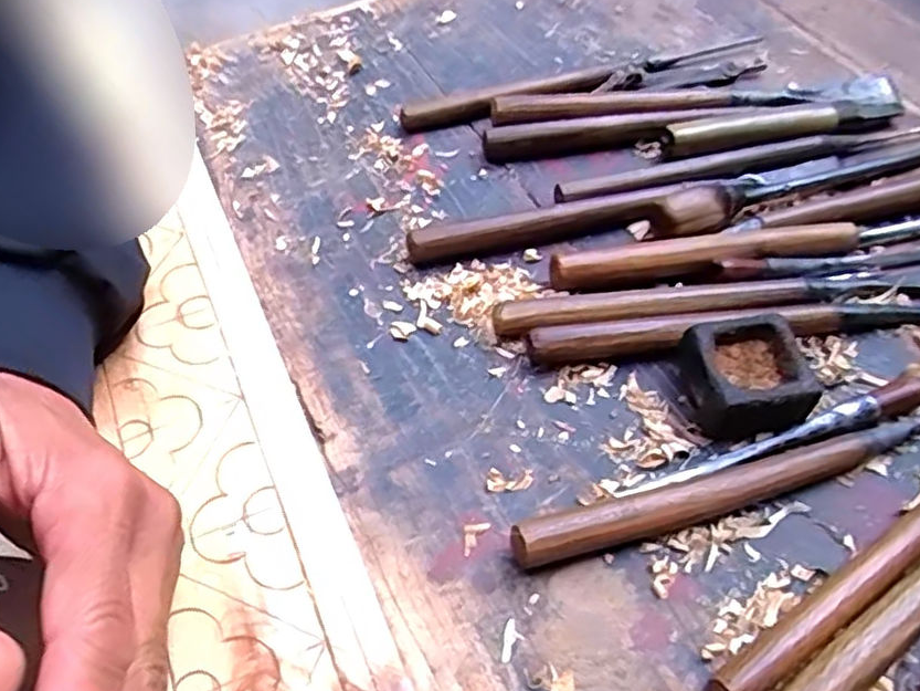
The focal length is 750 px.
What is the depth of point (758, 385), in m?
0.33
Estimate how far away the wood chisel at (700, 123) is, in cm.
45.5
